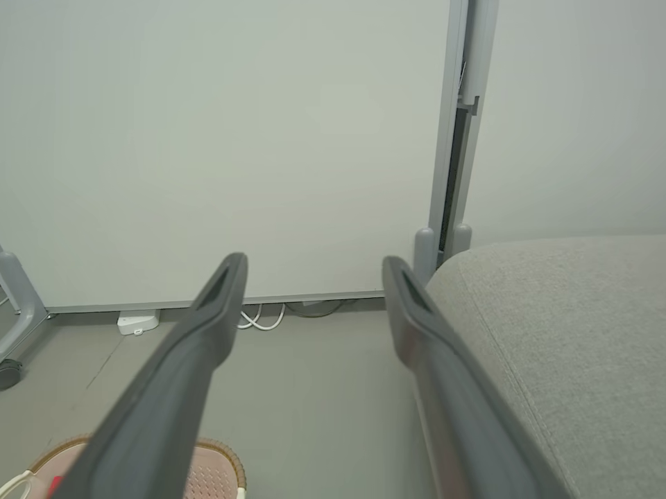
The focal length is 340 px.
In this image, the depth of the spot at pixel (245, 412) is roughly 0.635 m.
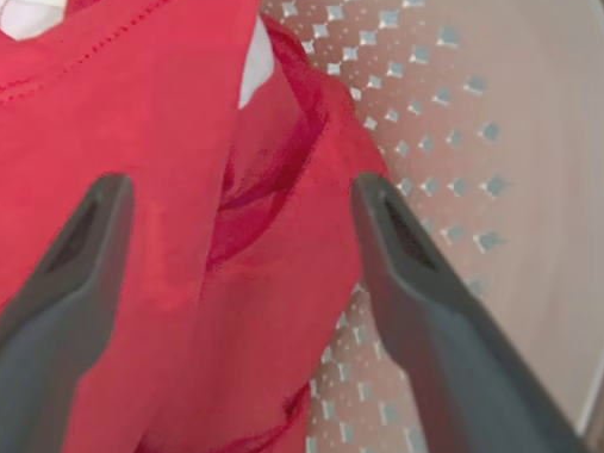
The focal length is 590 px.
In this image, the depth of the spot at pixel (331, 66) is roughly 0.173 m.
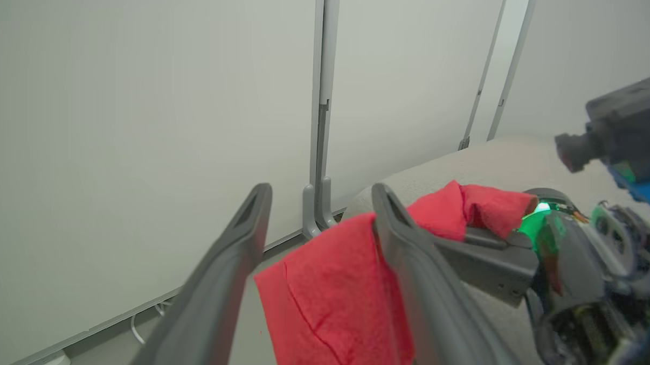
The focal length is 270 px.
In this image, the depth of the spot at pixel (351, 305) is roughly 0.147 m.
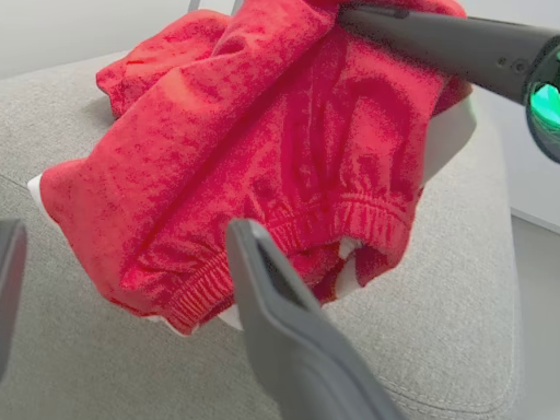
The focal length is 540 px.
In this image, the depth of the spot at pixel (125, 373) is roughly 0.358 m.
